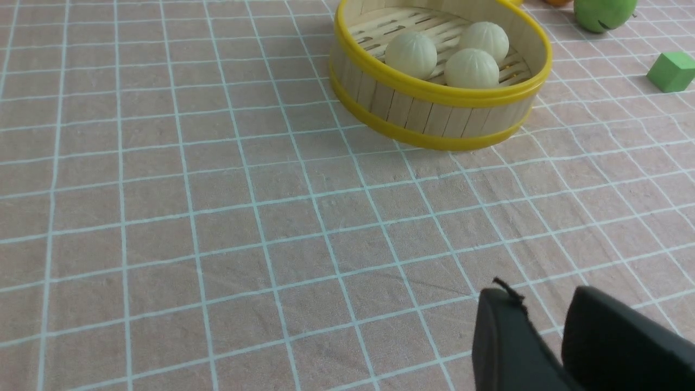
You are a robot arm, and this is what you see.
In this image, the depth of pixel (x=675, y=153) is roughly 22 inches.
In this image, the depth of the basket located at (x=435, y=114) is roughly 18 inches.
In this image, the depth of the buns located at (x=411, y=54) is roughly 19 inches.
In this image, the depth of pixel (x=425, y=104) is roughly 17 inches.
